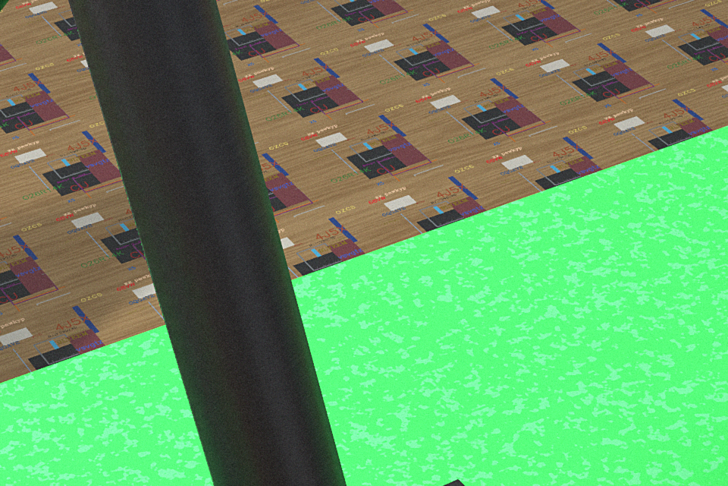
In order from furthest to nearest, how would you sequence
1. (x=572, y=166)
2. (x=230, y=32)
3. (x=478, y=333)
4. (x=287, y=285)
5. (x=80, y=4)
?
(x=230, y=32)
(x=572, y=166)
(x=478, y=333)
(x=287, y=285)
(x=80, y=4)

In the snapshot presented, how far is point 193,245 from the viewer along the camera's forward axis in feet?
3.42

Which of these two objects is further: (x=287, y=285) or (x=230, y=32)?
(x=230, y=32)

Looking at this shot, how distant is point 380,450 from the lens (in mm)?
1595

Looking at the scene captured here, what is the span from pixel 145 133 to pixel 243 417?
0.14 m

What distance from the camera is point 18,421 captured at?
1628 millimetres

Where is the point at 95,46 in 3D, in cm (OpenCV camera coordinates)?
(-10.8, -7.9, 100.8)

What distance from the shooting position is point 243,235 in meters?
1.05

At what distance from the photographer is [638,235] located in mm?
1786

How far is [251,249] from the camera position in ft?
3.45

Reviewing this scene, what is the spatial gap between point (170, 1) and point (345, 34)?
2.50m

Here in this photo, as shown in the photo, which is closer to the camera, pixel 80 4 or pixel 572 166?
pixel 80 4

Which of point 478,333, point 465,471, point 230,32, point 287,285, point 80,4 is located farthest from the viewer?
point 230,32

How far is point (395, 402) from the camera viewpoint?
64.38 inches

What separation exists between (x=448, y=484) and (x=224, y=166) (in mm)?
555

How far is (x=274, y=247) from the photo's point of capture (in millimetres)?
1064

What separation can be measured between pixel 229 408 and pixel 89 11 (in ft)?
0.62

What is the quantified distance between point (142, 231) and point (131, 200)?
1.5 cm

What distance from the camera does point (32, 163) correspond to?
3.23 meters

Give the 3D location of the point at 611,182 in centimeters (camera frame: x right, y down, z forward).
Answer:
(18.3, -4.4, 184.2)

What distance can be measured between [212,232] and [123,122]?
0.06 meters

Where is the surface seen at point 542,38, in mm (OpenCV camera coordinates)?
(248, -283, 3465)
